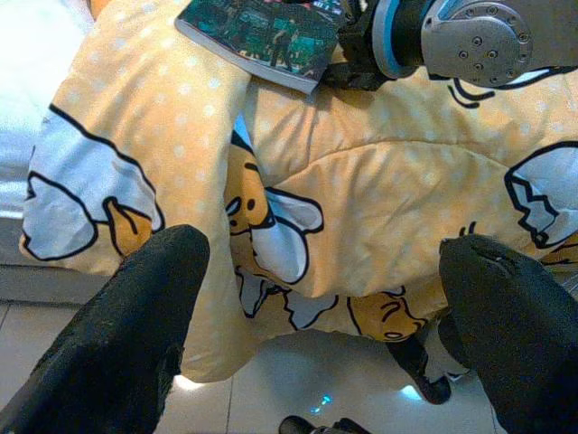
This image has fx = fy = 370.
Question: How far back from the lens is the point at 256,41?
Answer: 33.7 cm.

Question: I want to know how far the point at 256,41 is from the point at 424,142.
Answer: 18.1 cm.

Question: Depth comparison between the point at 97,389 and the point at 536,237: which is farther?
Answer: The point at 536,237.

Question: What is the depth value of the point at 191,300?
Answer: 8.9 cm.

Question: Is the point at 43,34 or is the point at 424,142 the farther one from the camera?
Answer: The point at 43,34.

